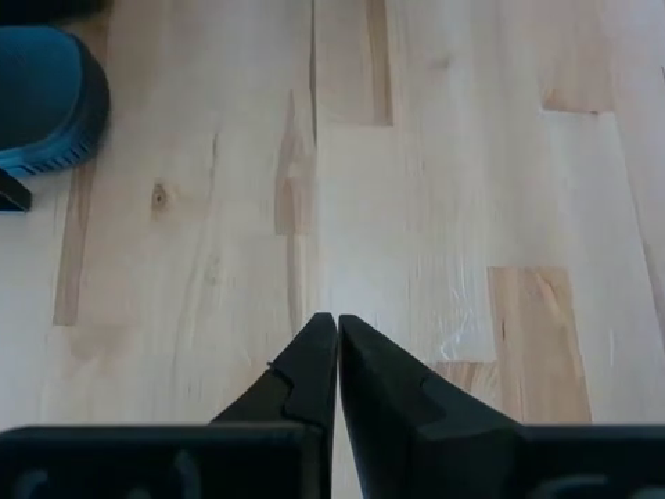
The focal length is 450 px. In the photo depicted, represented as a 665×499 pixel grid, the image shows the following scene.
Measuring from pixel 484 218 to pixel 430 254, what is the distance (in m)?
0.037

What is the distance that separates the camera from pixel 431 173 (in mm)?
250

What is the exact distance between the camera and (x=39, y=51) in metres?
0.215

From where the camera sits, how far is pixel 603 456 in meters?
0.037

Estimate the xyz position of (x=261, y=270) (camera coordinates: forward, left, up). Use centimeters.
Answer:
(22.5, 3.6, -1.1)

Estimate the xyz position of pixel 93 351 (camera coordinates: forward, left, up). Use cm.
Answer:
(20.6, 11.5, -4.9)

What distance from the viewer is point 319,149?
0.809 feet

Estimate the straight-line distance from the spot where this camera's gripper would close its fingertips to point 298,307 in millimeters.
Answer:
115

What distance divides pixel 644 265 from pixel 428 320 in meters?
0.122

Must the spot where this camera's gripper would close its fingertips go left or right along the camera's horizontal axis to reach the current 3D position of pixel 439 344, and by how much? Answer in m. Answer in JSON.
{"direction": "right", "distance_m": 0.051}

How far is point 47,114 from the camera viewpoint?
20.7 cm

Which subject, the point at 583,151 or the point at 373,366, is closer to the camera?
the point at 373,366

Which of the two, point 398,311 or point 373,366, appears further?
point 398,311

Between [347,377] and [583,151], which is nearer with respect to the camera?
[347,377]

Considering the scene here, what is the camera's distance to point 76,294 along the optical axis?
21.2cm

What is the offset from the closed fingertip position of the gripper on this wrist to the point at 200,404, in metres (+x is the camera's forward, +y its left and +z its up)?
(0.096, 0.064, -0.053)

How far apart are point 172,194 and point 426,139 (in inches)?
5.58

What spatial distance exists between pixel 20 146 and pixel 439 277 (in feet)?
0.708

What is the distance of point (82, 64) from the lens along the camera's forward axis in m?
0.214

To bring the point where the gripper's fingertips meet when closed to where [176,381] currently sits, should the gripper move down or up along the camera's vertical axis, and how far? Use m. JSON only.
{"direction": "down", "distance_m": 0.043}

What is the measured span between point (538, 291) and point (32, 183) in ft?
0.886

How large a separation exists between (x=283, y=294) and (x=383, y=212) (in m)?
0.068

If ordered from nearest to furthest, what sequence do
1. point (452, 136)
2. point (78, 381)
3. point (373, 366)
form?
point (373, 366), point (78, 381), point (452, 136)

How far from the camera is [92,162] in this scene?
230 mm

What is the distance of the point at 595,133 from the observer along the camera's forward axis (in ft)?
0.876

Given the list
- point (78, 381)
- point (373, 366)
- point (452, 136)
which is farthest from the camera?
point (452, 136)

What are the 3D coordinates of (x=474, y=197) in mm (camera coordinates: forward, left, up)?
(249, -76, 28)
